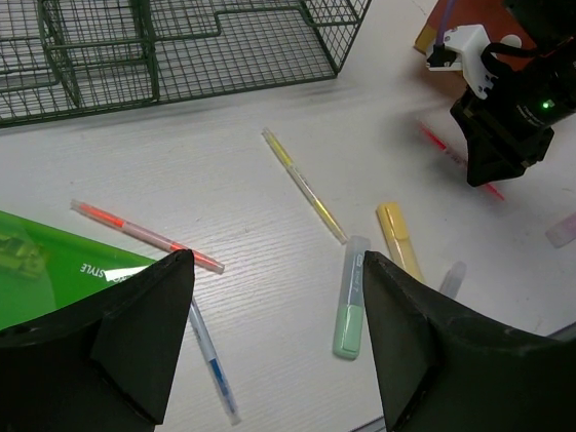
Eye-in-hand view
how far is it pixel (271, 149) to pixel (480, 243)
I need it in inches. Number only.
10.1

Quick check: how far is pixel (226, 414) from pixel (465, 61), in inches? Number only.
15.0

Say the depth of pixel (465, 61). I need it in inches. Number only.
14.7

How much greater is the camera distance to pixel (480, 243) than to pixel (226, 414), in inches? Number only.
4.7

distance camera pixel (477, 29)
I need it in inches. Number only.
14.7

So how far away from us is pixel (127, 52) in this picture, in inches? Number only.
18.1

